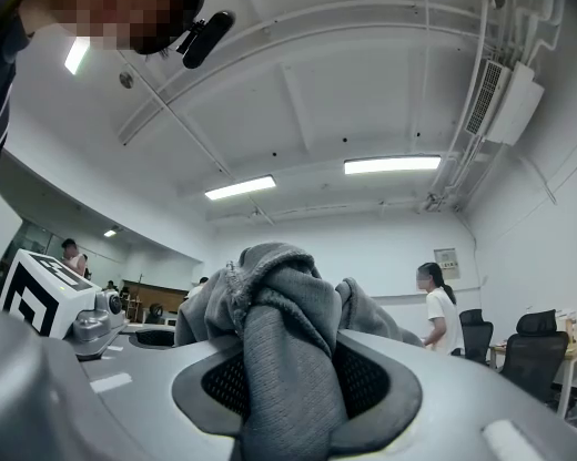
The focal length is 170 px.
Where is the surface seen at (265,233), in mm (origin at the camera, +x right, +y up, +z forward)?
(-494, -59, 3602)

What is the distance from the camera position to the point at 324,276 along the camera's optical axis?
2817 millimetres

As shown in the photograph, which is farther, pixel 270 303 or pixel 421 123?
pixel 421 123

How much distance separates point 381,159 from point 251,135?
68.93 inches

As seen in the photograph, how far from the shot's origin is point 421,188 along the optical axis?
2382mm

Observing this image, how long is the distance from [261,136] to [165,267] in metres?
4.473

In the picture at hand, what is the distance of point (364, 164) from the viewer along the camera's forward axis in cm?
176.6

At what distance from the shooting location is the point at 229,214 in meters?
3.639

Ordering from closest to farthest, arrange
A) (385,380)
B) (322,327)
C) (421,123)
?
1. (385,380)
2. (322,327)
3. (421,123)

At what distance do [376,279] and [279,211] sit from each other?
7.091 ft

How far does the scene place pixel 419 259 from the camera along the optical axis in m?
2.318

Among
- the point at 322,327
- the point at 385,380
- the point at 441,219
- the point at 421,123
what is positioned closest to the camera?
the point at 385,380

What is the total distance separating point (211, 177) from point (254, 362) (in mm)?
3393

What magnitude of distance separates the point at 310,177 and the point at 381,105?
1505 millimetres

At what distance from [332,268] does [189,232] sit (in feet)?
9.979

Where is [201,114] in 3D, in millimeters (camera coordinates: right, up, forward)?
(-1187, 1585, 1921)

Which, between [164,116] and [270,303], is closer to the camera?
[270,303]

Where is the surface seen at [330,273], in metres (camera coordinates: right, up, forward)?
(0.729, -0.748, 2.807)

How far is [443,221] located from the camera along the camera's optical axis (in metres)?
2.394

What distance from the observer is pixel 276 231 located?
353.5cm

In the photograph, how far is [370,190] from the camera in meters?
2.733

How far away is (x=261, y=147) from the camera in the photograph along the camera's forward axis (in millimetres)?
2412

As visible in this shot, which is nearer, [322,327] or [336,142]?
[322,327]
